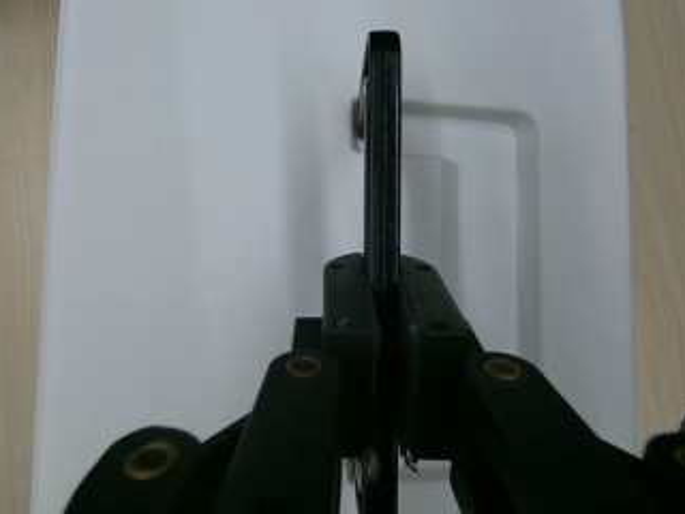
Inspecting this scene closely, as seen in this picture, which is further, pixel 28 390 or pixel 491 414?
pixel 28 390

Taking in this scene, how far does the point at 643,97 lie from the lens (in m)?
0.370

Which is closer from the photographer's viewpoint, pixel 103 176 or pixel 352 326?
pixel 352 326

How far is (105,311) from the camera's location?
0.141m

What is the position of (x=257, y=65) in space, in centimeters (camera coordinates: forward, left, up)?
(15.1, 2.8, 6.3)

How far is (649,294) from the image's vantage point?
0.353 metres

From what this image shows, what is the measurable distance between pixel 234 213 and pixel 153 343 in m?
0.048

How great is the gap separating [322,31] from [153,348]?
0.116 m

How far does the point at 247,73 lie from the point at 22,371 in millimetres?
273

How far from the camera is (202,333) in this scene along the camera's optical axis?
0.144 m

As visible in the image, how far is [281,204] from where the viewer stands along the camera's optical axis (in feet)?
0.484

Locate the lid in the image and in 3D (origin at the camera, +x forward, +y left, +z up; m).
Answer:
[198,215], at (0.146, 0.046, 0.013)

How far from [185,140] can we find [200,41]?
0.111 ft

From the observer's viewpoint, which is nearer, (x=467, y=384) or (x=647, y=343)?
(x=467, y=384)

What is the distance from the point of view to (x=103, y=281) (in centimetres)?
14.1

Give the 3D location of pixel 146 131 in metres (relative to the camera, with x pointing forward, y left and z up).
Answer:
(0.147, 0.063, 0.040)

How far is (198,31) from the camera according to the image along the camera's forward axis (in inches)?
5.98

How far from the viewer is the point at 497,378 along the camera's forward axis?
0.230 feet

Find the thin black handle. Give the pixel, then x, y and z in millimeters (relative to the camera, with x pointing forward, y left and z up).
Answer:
(384, 138), at (92, -8, 24)
